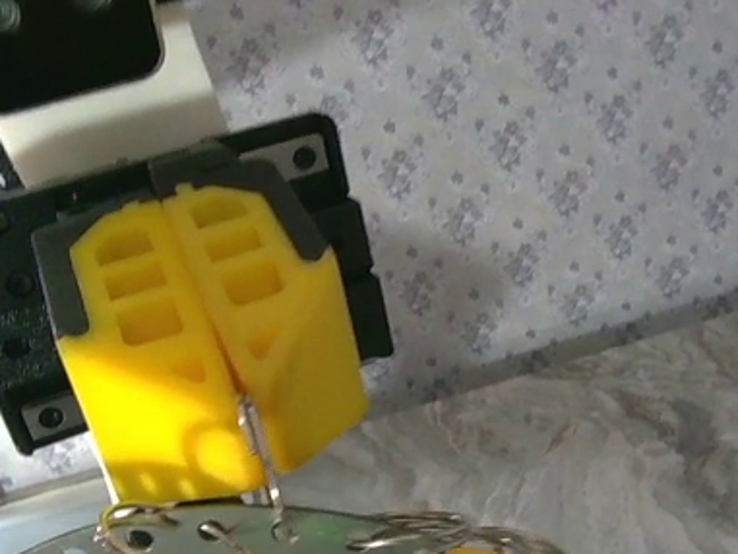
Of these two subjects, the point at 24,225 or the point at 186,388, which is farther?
the point at 24,225

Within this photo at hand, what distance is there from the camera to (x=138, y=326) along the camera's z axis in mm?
129

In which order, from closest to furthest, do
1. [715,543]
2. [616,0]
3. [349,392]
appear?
1. [349,392]
2. [715,543]
3. [616,0]

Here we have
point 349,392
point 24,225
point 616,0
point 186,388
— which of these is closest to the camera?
point 186,388

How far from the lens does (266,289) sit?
0.451ft

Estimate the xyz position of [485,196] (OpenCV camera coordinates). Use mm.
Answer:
(117, -81, 774)

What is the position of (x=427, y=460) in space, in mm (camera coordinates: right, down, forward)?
(53, 167, 685)

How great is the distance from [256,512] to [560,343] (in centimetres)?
78.2

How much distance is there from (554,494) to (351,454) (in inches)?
7.79

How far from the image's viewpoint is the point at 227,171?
0.161 metres

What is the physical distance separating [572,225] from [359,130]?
25.5cm

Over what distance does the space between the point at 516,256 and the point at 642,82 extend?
21.3 cm

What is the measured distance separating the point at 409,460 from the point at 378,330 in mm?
511

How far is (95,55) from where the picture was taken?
155 mm

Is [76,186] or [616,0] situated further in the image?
[616,0]

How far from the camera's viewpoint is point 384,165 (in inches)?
29.07

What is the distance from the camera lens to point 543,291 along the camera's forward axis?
82.8 cm

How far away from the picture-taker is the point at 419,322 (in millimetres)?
805

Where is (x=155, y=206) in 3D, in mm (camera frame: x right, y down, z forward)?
(-43, -14, 152)

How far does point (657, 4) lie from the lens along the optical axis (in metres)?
0.749

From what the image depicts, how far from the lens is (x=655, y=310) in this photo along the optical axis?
873 millimetres

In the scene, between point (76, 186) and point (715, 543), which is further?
point (715, 543)

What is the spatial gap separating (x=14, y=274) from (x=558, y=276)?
71.9 centimetres
